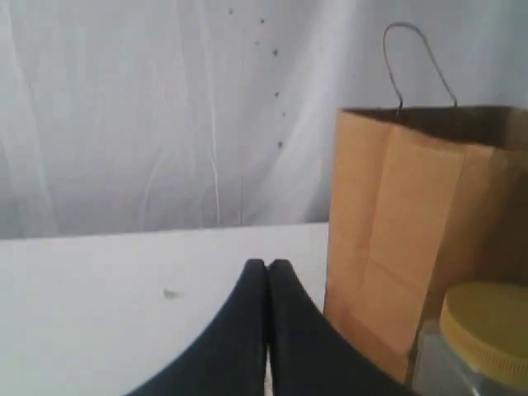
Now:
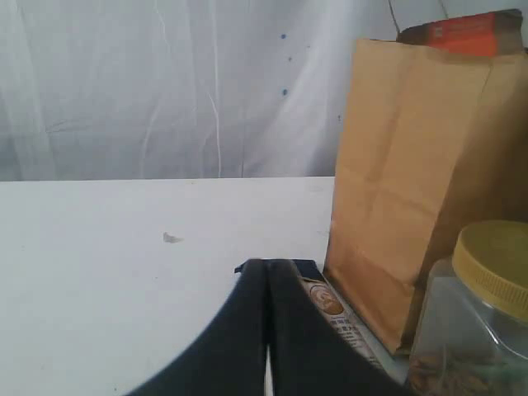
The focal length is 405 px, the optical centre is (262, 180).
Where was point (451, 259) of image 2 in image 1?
[439, 321]
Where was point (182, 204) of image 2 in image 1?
[182, 258]
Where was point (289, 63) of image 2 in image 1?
[283, 118]
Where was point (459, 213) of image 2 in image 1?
[444, 276]
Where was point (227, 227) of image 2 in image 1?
[226, 282]
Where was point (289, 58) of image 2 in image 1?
[283, 113]
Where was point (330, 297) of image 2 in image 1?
hidden
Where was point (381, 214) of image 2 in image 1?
[373, 274]
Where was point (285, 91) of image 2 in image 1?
[280, 144]
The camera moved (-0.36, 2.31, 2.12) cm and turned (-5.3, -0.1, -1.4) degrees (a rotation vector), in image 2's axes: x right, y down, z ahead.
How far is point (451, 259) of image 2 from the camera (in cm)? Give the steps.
Same point in image 1: (439, 321)
Lens distortion: small
Corrected for the turn = (439, 321) rotated by (5.3, 0.1, 1.4) degrees = (432, 284)
Shift in y = 284 - 259 = 25 px
Pixels from centre = 284 - 180 = 104 px
Depth = (focal length × move down - pixels from centre × move ahead) / shift = (405 × 2.31 - 104 × 2.12) / 25 = (935.55 - 220.48) / 25 = 715.07 / 25 = 28.6 cm
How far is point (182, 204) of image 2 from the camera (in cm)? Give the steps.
Same point in image 1: (182, 258)
Lens distortion: small
Corrected for the turn = (182, 258) rotated by (5.3, 0.1, 1.4) degrees = (182, 218)
Shift in y = 218 - 204 = 14 px
Pixels from centre = 218 - 180 = 38 px
Depth = (focal length × move down - pixels from centre × move ahead) / shift = (405 × 2.31 - 38 × 2.12) / 14 = (935.55 - 80.56) / 14 = 854.99 / 14 = 61.1 cm
